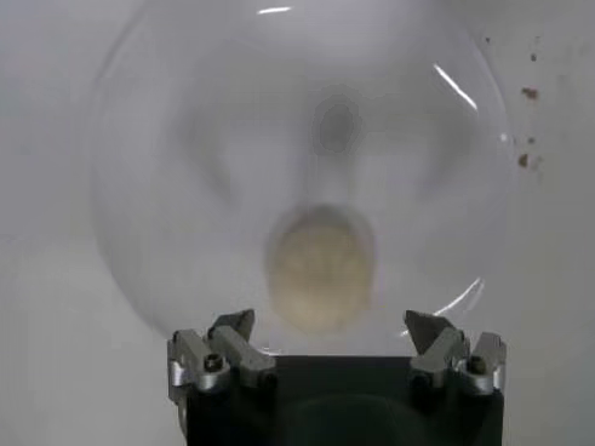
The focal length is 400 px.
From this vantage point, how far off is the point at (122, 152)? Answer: 28.3cm
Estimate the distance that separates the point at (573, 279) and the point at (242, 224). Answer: 29.5cm
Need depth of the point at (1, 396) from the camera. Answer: 30.4cm
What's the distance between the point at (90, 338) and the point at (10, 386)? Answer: 6.8cm
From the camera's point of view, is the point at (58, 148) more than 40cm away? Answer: no
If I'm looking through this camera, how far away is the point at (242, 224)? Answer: 30.8cm
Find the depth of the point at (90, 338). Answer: 30.6cm
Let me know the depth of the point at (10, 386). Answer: 30.4cm
